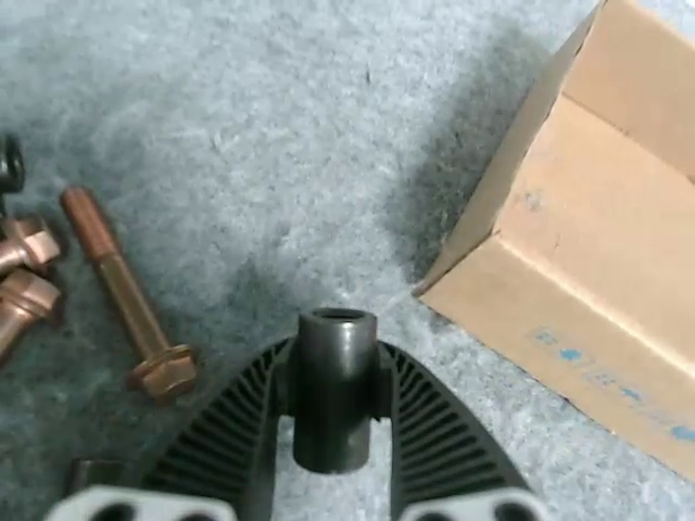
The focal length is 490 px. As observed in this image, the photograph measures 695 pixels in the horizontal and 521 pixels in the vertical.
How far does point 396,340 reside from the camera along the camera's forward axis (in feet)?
0.541

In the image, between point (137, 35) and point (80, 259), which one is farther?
point (137, 35)

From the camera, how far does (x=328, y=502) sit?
0.457ft

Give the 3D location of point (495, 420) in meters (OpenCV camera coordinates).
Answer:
(0.045, 0.053, 0.164)

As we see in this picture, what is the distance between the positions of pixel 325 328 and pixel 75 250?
0.089 metres

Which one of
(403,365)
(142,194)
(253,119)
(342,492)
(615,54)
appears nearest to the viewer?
(403,365)

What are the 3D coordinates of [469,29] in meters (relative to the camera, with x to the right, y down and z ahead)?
(0.054, -0.115, 0.245)

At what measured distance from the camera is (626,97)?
8.99 inches

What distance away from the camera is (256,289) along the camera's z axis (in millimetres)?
159

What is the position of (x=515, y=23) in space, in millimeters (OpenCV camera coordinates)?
(81, -125, 258)

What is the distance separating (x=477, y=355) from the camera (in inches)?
6.76

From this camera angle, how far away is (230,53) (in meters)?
0.196

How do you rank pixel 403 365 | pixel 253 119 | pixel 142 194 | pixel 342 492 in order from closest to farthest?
1. pixel 403 365
2. pixel 342 492
3. pixel 142 194
4. pixel 253 119

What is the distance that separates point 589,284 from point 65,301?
7.32 inches

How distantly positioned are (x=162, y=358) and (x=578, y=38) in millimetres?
194

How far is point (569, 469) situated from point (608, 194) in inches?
4.82

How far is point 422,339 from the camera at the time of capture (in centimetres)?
16.8

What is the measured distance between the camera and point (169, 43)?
18.9 cm

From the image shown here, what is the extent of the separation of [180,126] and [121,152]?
0.074 ft

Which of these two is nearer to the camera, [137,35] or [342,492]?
[342,492]

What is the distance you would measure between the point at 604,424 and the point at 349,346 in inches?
4.54

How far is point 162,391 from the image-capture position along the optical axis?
0.131 metres

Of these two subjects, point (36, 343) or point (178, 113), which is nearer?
point (36, 343)
